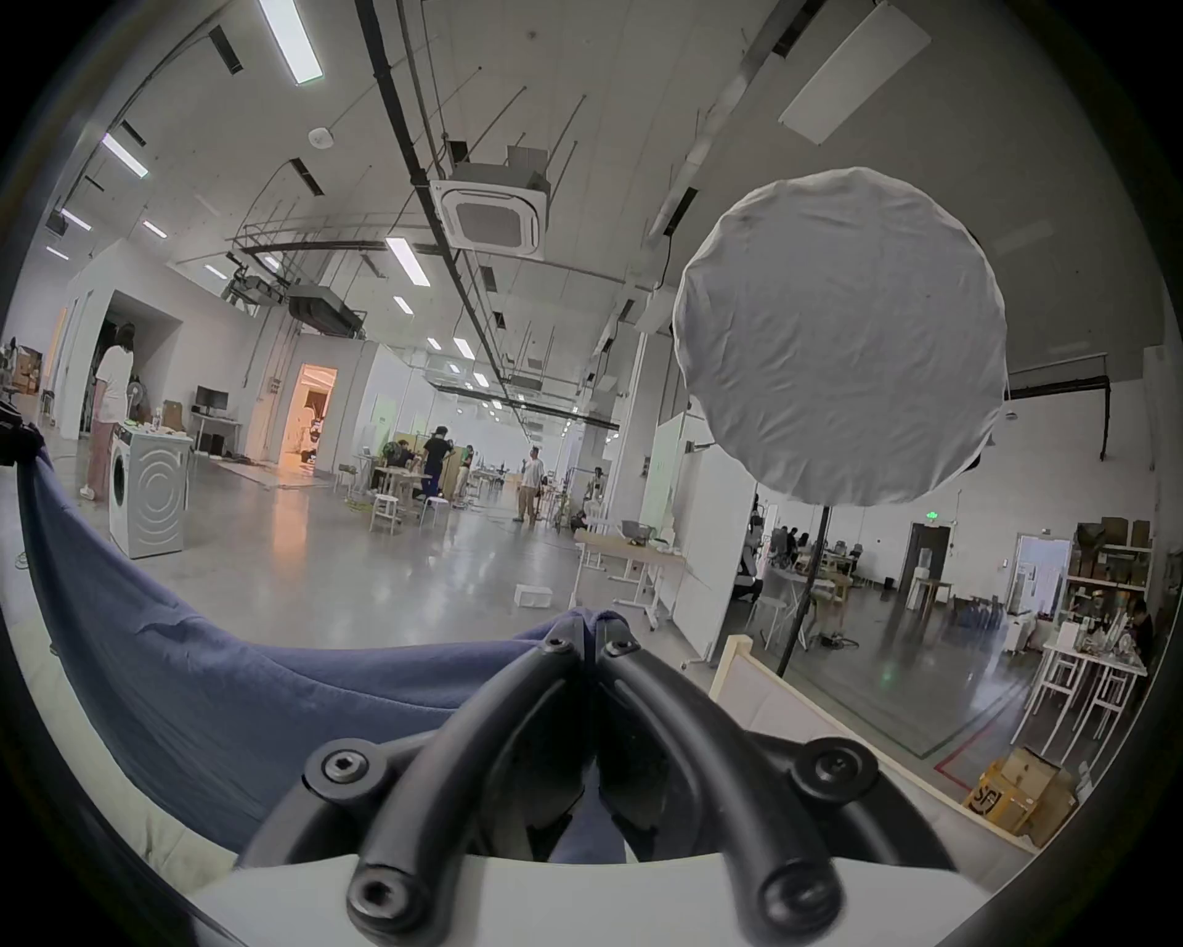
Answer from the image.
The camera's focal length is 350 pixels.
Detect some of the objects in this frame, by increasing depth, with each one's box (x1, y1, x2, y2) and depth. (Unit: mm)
1. ceiling air conditioner: [430, 162, 550, 260], 2337 mm
2. wooden table: [569, 528, 686, 629], 3099 mm
3. ceiling air conditioner: [287, 284, 362, 337], 4510 mm
4. white stool: [369, 494, 398, 535], 4729 mm

